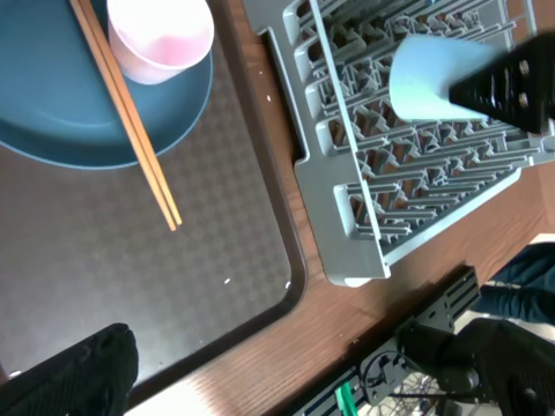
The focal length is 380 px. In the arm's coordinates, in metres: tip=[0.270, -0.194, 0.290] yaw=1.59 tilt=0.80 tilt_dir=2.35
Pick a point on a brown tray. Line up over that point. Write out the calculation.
Brown tray: pixel (64, 261)
Where the gripper would land: (105, 260)
Gap right in the picture ~ -0.032 m
Gap up in the picture ~ 0.001 m
Picture right, in the arm's axes = (cos(yaw), sin(yaw)) = (cos(1.59), sin(1.59)) = (-0.019, 1.000)
Picture up, in the arm's axes = (-sin(yaw), cos(yaw)) = (-1.000, -0.019)
Move = gap right * picture right + gap up * picture up = -0.032 * (-0.019, 1.000) + 0.001 * (-1.000, -0.019) = (0.000, -0.032) m
Goal = tip + move = (0.270, -0.194) + (0.000, -0.032) = (0.270, -0.226) m
Length of the move = sqrt(0.000**2 + (-0.032)**2) = 0.032 m
Lined up already (within 0.02 m)? 0.032 >= 0.02, so no
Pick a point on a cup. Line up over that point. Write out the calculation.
Cup: pixel (161, 29)
Where the gripper would land: (105, 260)
Gap right in the picture ~ 0.020 m
Gap up in the picture ~ 0.186 m
Picture right, in the arm's axes = (cos(yaw), sin(yaw)) = (cos(1.59), sin(1.59)) = (-0.019, 1.000)
Picture up, in the arm's axes = (-sin(yaw), cos(yaw)) = (-1.000, -0.019)
Move = gap right * picture right + gap up * picture up = 0.020 * (-0.019, 1.000) + 0.186 * (-1.000, -0.019) = (-0.186, 0.016) m
Goal = tip + move = (0.270, -0.194) + (-0.186, 0.016) = (0.084, -0.178) m
Length of the move = sqrt((-0.186)**2 + 0.016**2) = 0.187 m
Lined up already (within 0.02 m)? 0.187 >= 0.02, so no
